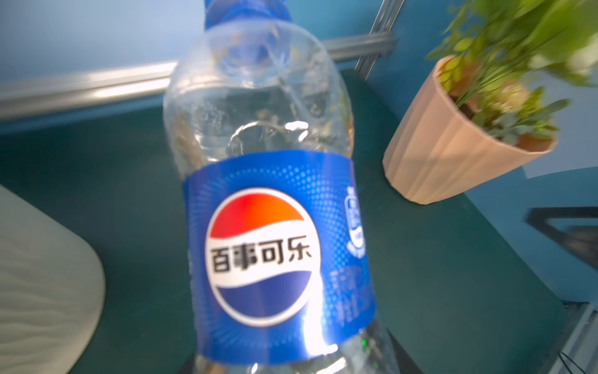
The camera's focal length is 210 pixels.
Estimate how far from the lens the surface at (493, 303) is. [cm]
35.8 cm
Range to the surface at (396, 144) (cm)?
39.1 cm
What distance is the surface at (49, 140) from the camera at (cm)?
31.3 cm
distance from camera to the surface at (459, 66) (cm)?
30.7 cm
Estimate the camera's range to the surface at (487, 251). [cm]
39.8 cm
